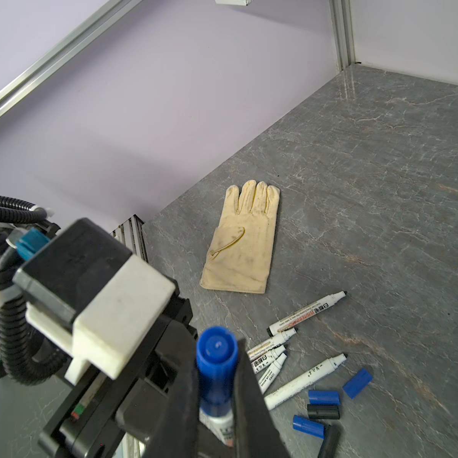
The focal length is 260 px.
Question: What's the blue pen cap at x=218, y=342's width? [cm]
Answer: 1.1 cm.

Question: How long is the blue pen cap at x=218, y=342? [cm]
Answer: 3.0 cm.

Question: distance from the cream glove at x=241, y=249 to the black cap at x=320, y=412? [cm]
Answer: 26.3 cm.

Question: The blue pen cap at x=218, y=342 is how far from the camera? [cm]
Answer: 8.2 cm.

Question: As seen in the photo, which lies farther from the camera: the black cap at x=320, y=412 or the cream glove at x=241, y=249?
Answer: The cream glove.

